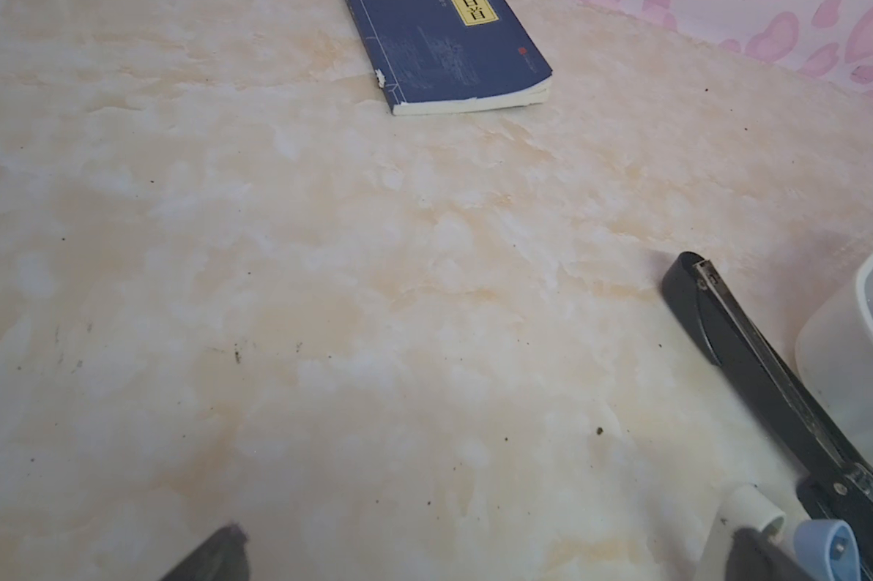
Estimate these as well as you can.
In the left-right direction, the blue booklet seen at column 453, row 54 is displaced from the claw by 1.7 centimetres to the left.
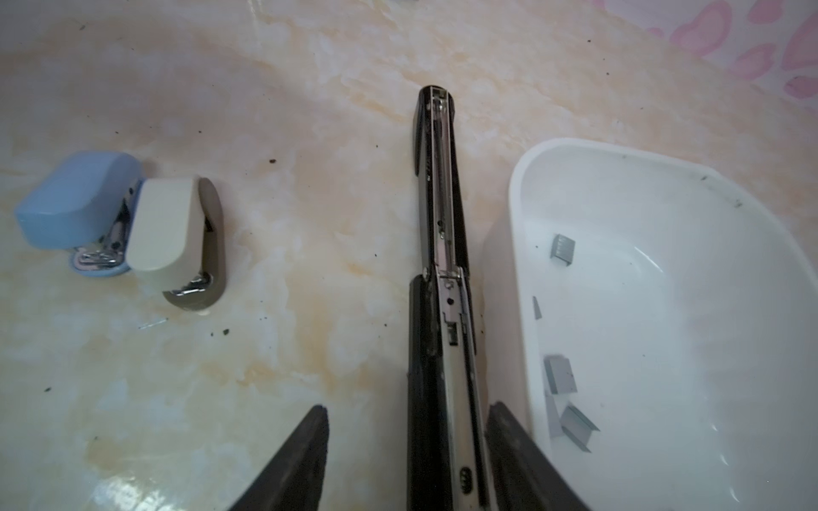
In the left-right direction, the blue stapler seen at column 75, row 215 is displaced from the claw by 14.4 centimetres to the left.
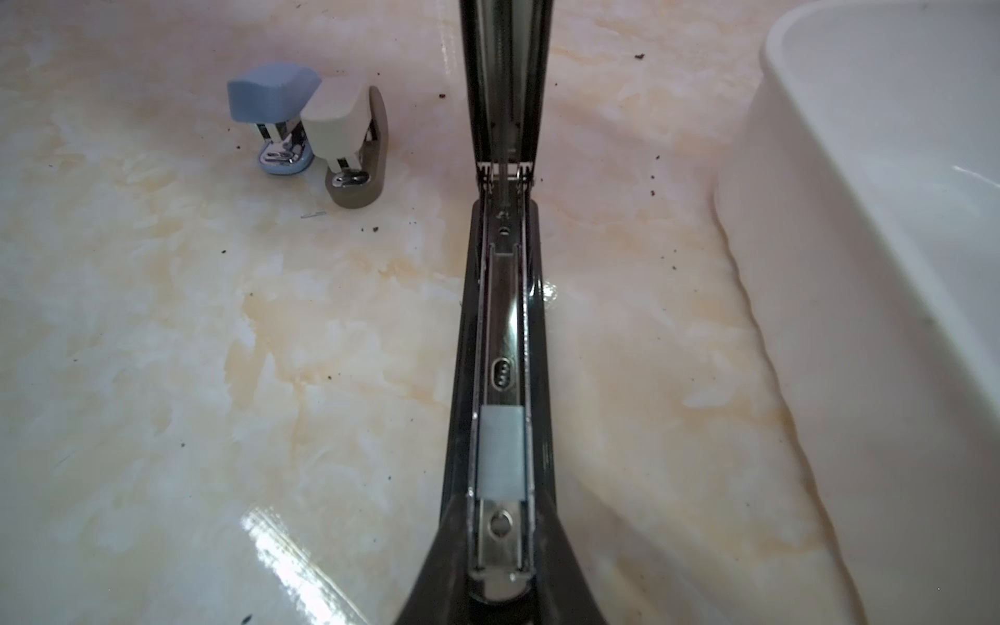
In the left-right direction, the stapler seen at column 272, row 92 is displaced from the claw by 10.5 centimetres to the left.
